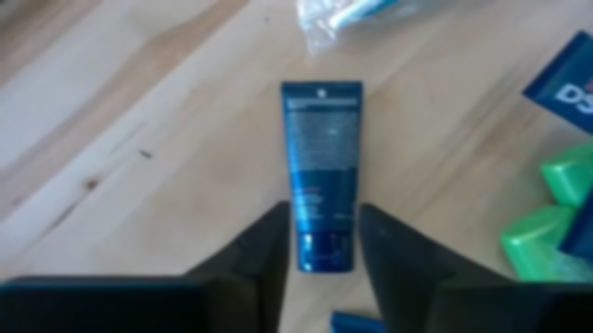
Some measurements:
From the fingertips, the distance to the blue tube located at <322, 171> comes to 0.04 metres.
